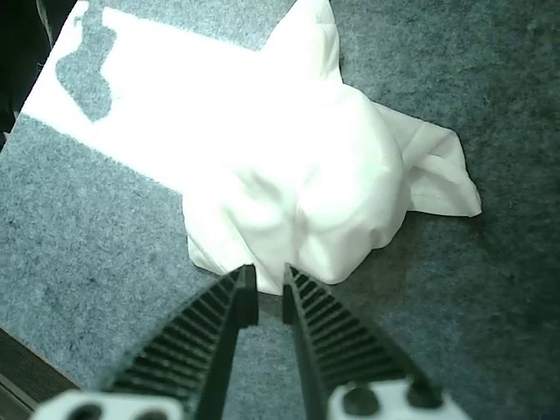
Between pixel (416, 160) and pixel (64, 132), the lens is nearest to pixel (416, 160).
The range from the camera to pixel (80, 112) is 0.37 m.
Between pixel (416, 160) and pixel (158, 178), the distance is 0.21 m.
